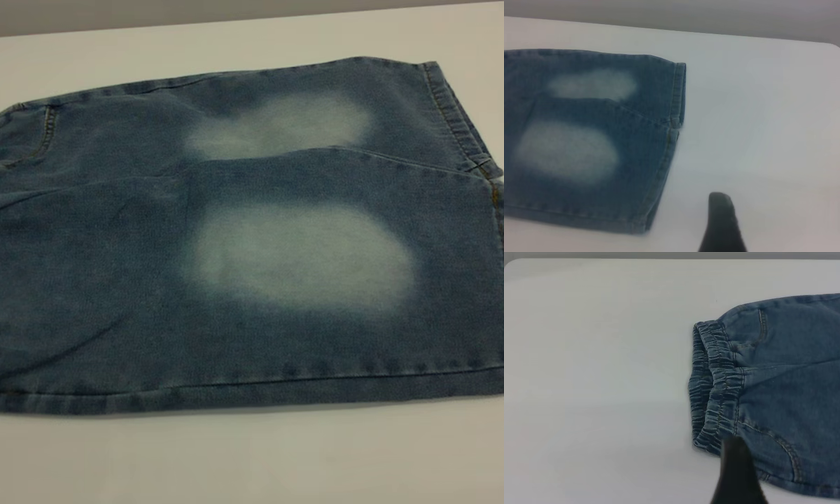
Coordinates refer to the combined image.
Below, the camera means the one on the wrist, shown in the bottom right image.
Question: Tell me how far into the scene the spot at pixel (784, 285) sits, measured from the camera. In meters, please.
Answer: Around 0.655 meters.

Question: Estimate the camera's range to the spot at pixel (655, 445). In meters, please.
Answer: Close to 0.464 meters.

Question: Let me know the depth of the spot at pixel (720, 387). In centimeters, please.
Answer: About 49.9 centimeters from the camera.

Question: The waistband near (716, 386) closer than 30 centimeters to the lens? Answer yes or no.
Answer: No

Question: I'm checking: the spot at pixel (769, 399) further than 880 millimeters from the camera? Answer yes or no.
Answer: No

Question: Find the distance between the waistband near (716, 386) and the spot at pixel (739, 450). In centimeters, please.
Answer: It comes to 38.8 centimeters.

